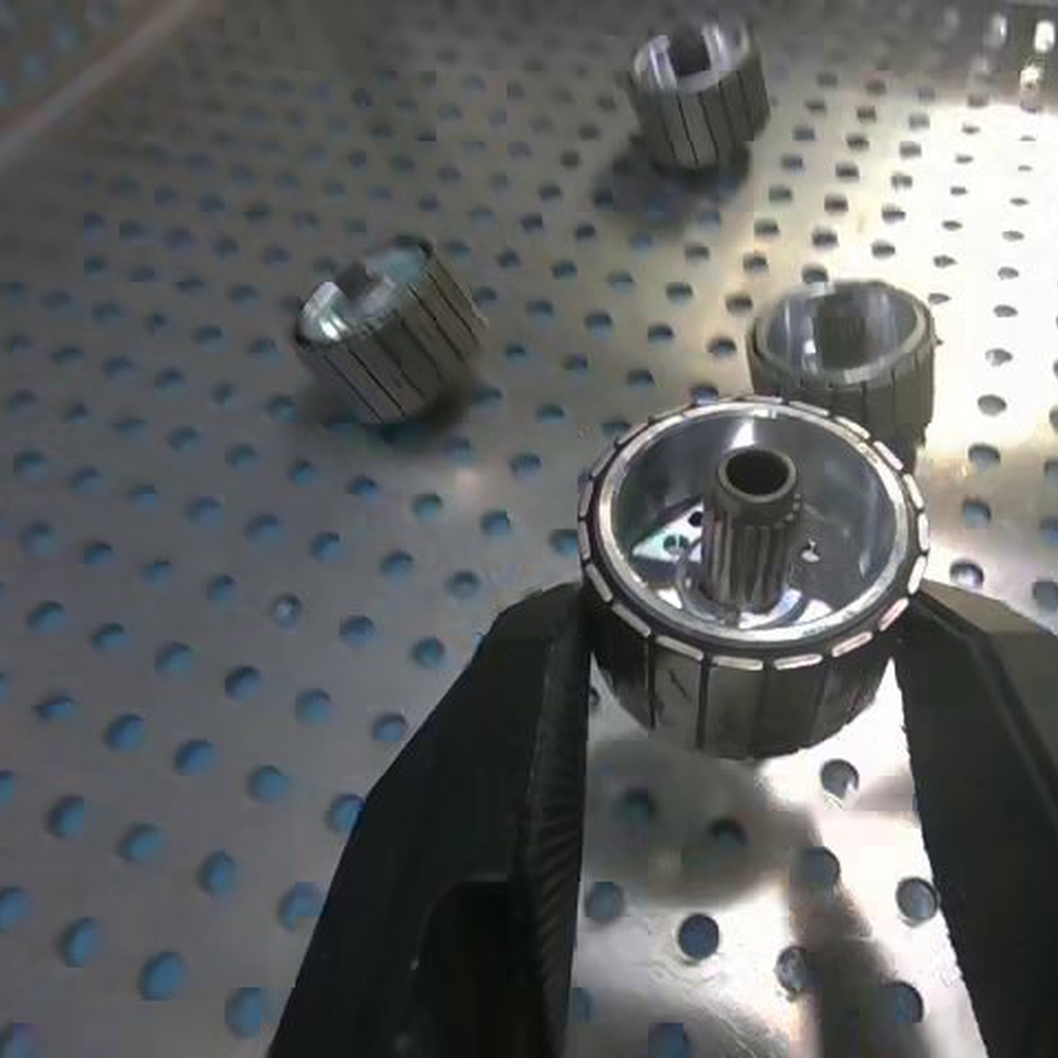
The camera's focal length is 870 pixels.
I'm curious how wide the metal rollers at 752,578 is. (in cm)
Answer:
Around 3.6 centimeters, I'd say.
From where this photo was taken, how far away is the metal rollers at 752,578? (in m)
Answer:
Estimated at 0.096 meters.
